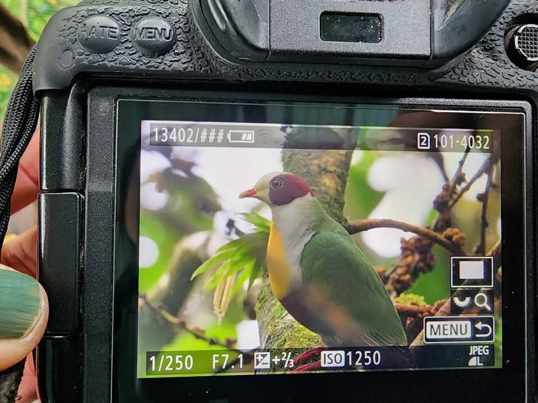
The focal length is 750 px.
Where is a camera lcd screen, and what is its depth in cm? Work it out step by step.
Pixel: (319, 239)
Edges: (139, 251), (501, 231)
Size in pixels = √((501 - 139)² + (251 - 231)²) = 363 px
Actual size ≈ 6.6 cm
Depth = focal length · actual size / size in pixels = 750 · 6.6 / 363 = 13.6 cm
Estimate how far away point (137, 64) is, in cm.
13.1
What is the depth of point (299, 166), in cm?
13.7
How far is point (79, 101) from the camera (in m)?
0.132
